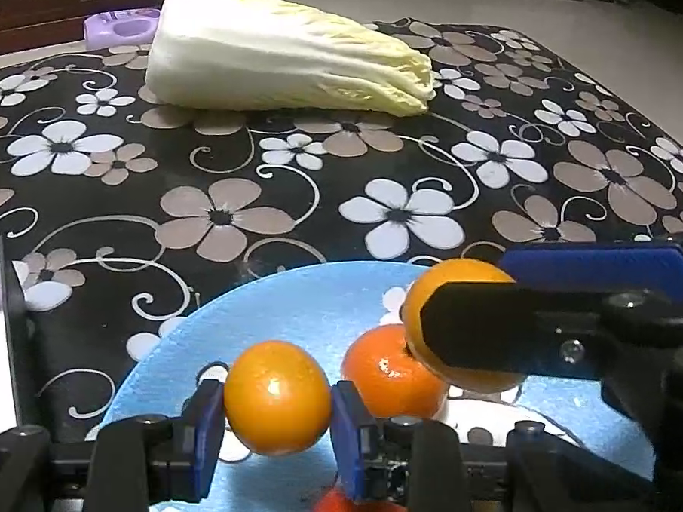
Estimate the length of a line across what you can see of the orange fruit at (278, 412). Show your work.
Real size: about 3.1 cm
Endpoints: (272, 341), (282, 455)
Size in pixels = sqrt((282 - 272)^2 + (455 - 341)^2) = 114 px
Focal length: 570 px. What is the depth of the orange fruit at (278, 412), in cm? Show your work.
Distance = focal length * real size / size in pixels = 570 * 3.1 / 114 = 15.5 cm
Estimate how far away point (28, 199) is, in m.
0.303
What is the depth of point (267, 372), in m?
0.146
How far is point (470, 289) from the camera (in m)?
0.113
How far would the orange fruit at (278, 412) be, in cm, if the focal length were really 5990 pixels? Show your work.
Distance = focal length * real size / size in pixels = 5990 * 3.1 / 114 = 162.9 cm
